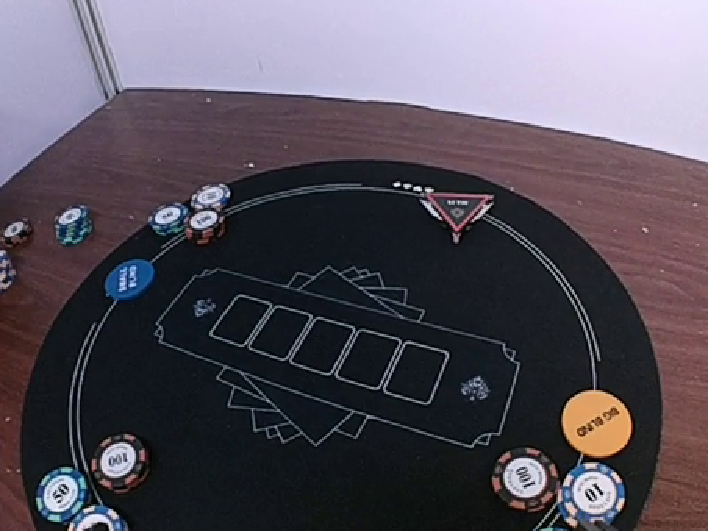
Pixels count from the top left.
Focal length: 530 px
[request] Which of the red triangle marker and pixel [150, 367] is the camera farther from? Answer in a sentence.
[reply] Of the two, the red triangle marker and pixel [150, 367], the farther is the red triangle marker.
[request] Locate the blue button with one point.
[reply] [128, 280]
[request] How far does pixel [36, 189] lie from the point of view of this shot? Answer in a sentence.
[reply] From the lens, pixel [36, 189] is about 595 mm away.
